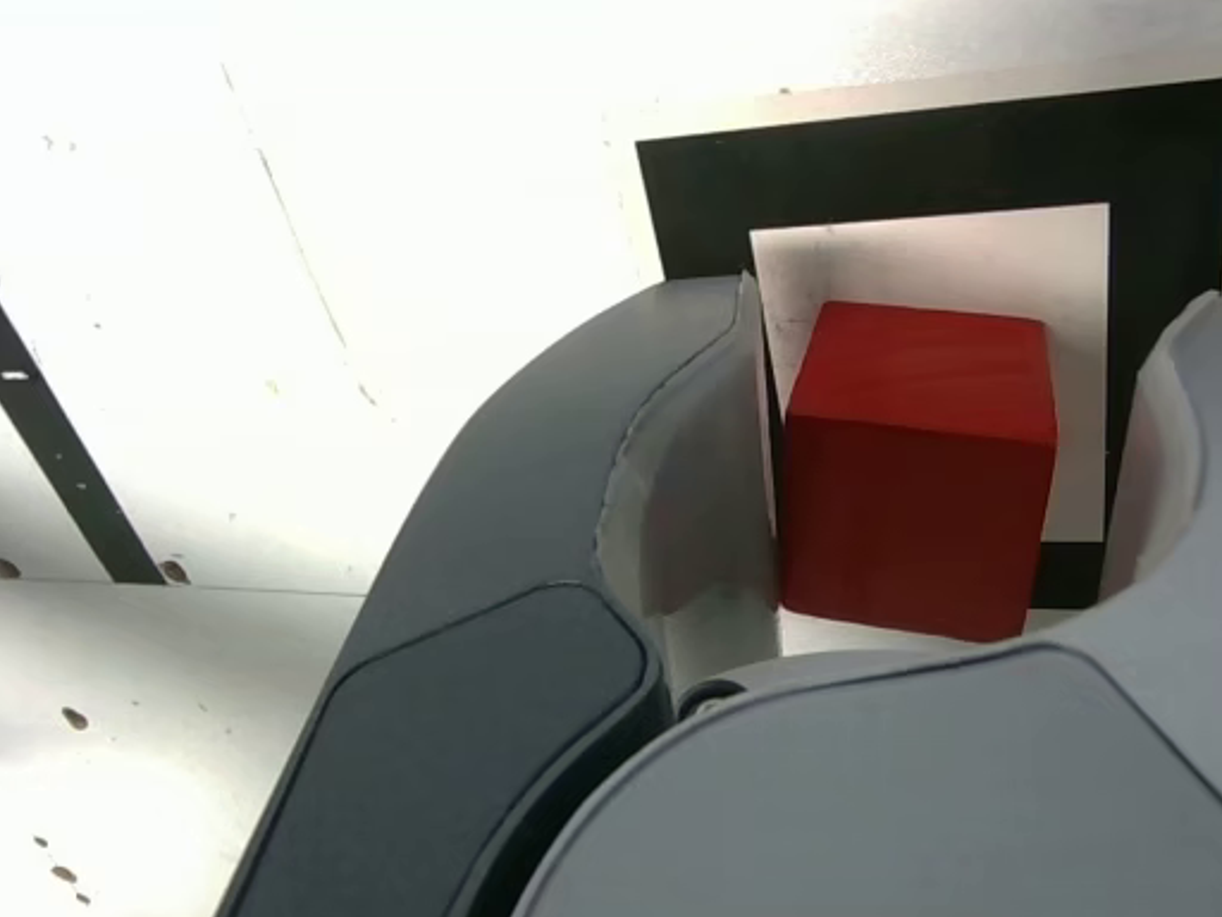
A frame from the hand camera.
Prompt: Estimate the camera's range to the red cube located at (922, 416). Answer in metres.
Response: 0.135

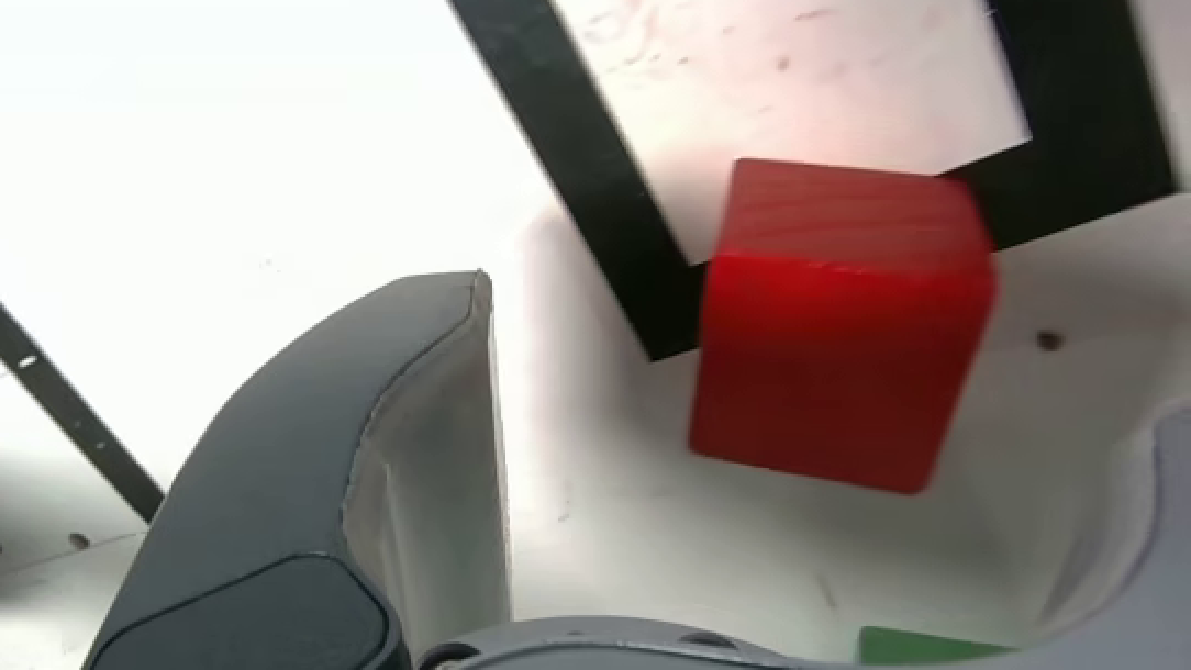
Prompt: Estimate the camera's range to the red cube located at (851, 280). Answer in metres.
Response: 0.121

